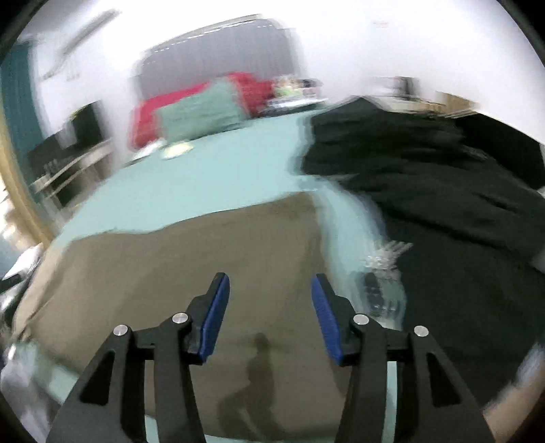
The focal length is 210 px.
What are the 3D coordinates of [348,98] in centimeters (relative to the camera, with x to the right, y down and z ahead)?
(69.8, -112.4, 151.8)

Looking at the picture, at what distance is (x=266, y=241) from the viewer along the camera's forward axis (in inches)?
10.36

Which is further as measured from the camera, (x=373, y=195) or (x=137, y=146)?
(x=137, y=146)

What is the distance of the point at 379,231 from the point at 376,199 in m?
0.046

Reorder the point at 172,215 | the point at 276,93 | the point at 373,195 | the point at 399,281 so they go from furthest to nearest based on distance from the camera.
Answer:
1. the point at 276,93
2. the point at 172,215
3. the point at 373,195
4. the point at 399,281

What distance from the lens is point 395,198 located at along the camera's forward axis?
0.242m

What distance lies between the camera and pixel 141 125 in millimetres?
1157

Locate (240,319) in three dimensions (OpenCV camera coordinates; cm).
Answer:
(-2.8, 9.0, 18.6)

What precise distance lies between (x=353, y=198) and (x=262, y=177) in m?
0.229

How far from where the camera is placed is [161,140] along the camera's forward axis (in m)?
1.132

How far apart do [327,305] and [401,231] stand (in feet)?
0.650

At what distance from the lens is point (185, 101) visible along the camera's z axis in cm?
103.1

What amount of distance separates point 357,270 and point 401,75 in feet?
7.022

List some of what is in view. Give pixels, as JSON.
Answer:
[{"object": "clear plastic bag", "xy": [381, 283]}]

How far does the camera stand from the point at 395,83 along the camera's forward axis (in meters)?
1.318

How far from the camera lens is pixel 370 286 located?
8.66 inches

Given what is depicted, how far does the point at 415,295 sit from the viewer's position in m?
0.168

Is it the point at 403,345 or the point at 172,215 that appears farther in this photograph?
the point at 172,215
